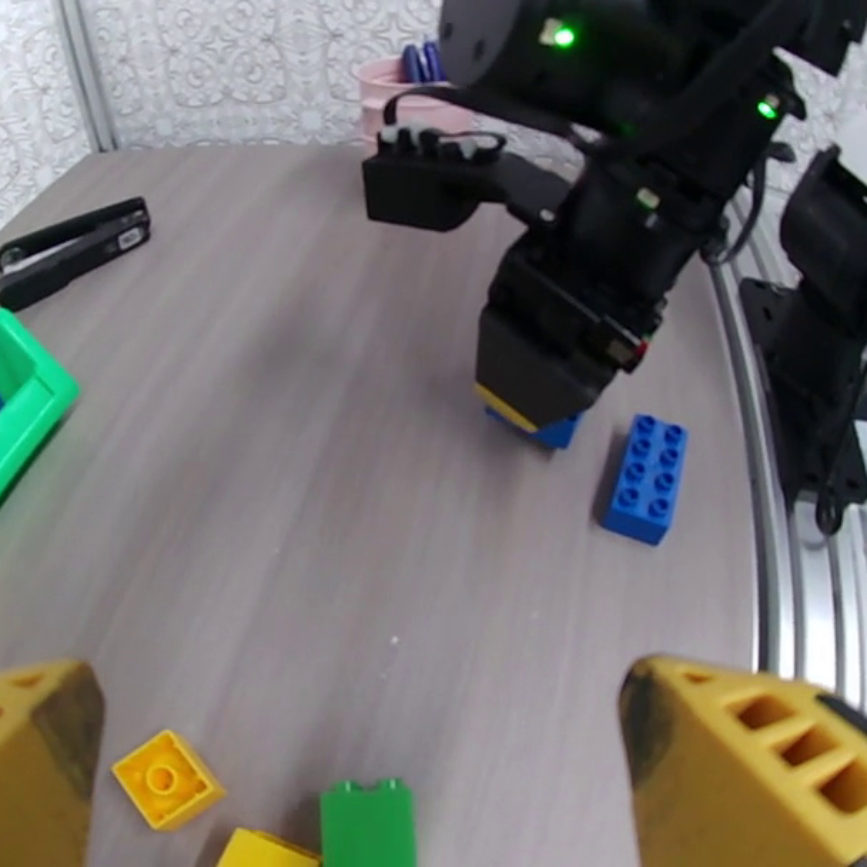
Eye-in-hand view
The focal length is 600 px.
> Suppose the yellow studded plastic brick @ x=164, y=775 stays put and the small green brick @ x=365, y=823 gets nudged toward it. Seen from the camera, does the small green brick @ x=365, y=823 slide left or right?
left
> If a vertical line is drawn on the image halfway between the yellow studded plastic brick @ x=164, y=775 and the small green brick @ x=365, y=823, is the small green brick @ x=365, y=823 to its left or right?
right
